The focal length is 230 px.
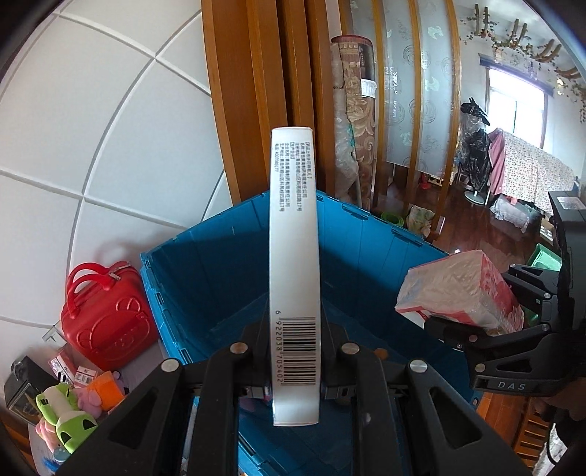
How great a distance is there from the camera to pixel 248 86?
1.648ft

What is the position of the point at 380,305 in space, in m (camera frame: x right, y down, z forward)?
(0.195, 0.131, 0.451)

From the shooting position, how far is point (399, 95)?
2.710 feet

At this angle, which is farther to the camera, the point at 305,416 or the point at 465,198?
the point at 465,198

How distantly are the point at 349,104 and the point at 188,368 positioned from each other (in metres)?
1.028

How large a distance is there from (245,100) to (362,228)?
462mm

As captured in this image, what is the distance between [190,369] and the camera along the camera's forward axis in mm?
69

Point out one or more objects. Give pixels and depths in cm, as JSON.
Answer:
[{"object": "blue crate", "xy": [190, 278], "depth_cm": 47.2}, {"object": "edge-on tablet box", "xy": [295, 256], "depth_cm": 8.7}]

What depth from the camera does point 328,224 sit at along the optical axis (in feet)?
1.590

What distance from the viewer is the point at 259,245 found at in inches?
22.10

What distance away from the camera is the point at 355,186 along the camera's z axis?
0.970 metres

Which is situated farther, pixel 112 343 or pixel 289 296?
pixel 112 343

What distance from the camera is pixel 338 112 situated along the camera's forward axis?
2.573 feet

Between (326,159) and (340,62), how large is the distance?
456 mm

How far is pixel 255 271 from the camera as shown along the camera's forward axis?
0.586 meters

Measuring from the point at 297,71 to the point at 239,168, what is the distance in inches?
13.97

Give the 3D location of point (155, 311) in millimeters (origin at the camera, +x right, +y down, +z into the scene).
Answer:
(-205, 100, 285)

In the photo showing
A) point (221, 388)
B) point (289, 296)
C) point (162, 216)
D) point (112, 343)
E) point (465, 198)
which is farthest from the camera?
point (465, 198)
